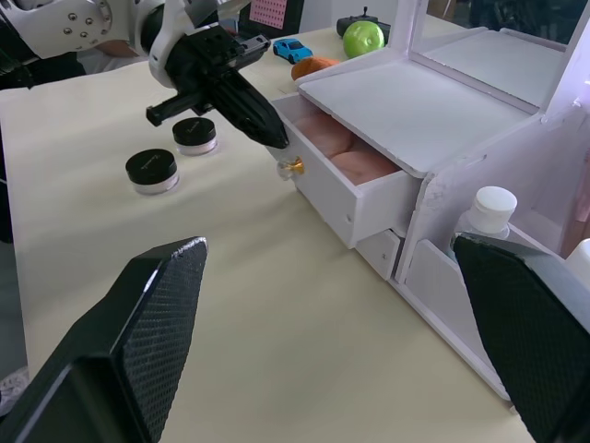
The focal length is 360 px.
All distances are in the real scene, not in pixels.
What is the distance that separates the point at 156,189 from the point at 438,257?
295 millimetres

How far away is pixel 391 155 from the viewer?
23.8 centimetres

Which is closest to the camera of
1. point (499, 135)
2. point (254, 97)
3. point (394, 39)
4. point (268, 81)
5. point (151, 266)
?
point (151, 266)

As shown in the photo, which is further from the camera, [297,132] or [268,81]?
[268,81]

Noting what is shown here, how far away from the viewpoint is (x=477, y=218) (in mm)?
214

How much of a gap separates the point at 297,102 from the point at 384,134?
3.79 inches

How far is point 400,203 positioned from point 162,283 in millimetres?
204

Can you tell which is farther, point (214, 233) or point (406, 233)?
point (214, 233)

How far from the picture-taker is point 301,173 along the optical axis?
11.44 inches

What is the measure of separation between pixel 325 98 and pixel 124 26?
18.0cm

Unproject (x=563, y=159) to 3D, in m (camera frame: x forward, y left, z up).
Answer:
(0.296, -0.222, 0.049)

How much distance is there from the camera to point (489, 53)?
12.72 inches

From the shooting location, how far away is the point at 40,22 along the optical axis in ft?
0.925

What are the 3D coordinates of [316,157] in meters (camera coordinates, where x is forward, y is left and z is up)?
(0.257, -0.015, 0.043)

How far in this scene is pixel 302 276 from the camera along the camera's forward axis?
1.032 ft

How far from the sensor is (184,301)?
84mm

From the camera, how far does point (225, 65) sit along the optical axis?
278mm

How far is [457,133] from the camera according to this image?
25.1 centimetres

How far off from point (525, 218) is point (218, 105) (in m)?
0.291

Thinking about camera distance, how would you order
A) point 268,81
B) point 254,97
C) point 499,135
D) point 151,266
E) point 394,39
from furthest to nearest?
point 268,81, point 394,39, point 254,97, point 499,135, point 151,266

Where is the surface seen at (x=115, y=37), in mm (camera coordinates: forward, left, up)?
(304, 154, 154)

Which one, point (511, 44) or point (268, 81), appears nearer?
point (511, 44)

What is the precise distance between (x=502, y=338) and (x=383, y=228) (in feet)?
0.598
